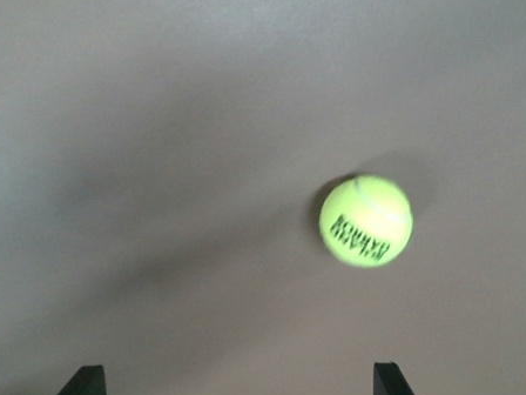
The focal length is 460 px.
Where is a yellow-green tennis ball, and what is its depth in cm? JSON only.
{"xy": [365, 213], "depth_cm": 31.8}
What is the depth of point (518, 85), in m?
0.355
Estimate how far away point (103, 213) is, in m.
0.358
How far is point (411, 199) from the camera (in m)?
0.380
